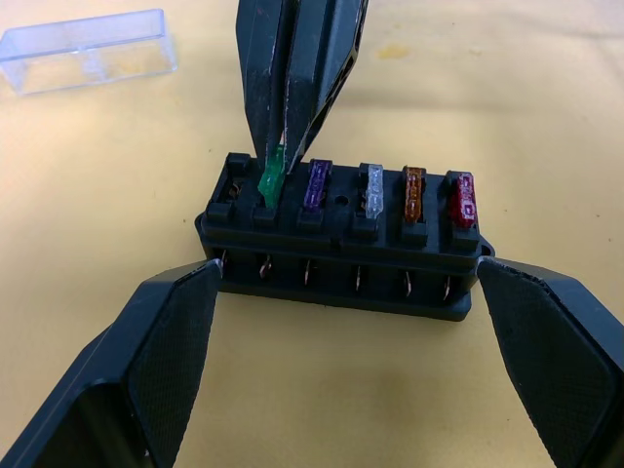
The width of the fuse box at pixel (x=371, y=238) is 50 millimetres.
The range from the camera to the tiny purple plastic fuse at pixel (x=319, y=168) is 129 millimetres.
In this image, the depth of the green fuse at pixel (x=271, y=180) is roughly 123 millimetres.
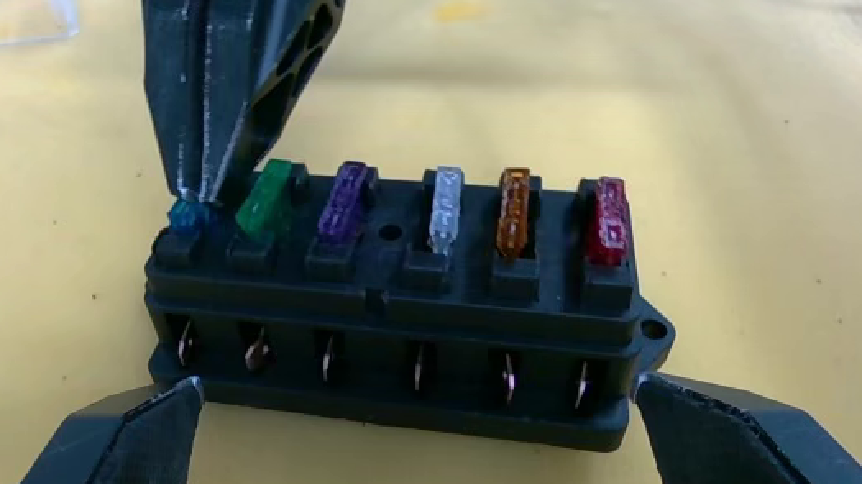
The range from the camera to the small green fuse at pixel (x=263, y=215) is 118 millimetres.
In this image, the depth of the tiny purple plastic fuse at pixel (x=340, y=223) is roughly 116 millimetres.
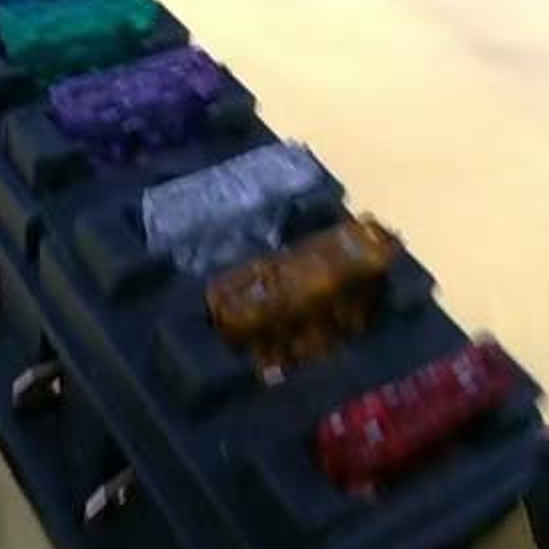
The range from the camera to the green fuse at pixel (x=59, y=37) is 100 millimetres.
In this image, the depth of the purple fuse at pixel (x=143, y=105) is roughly 94 millimetres.
